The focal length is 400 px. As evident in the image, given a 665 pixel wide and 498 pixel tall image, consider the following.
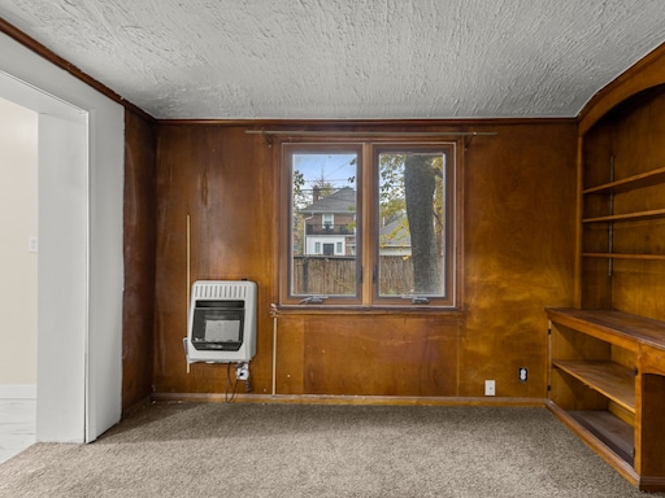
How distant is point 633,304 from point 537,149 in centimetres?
133

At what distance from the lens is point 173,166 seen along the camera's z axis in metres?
3.34

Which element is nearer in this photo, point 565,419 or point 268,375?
point 565,419

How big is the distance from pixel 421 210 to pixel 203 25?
76.0 inches

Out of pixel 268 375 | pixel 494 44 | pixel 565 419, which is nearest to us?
pixel 494 44

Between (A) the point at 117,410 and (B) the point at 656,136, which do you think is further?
(A) the point at 117,410

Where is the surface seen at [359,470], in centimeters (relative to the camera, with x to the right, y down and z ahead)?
(15, 122, 215)

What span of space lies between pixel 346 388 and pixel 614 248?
232 centimetres

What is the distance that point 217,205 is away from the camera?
330 centimetres

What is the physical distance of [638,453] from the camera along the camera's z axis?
1899 millimetres

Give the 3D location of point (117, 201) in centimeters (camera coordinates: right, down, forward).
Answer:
(-149, -33, 291)

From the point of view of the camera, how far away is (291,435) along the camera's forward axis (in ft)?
8.55

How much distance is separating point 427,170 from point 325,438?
213 centimetres

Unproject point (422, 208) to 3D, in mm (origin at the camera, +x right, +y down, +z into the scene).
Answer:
(736, -328, 3155)

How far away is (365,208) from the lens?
3.17m

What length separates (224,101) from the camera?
294cm

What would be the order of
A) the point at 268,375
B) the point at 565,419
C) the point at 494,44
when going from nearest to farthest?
1. the point at 494,44
2. the point at 565,419
3. the point at 268,375

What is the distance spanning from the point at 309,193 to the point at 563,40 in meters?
1.98

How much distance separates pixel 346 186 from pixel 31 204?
2.50m

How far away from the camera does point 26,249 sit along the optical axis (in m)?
3.38

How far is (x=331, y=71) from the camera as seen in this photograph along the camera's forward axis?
241cm

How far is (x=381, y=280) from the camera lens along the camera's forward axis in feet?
10.4
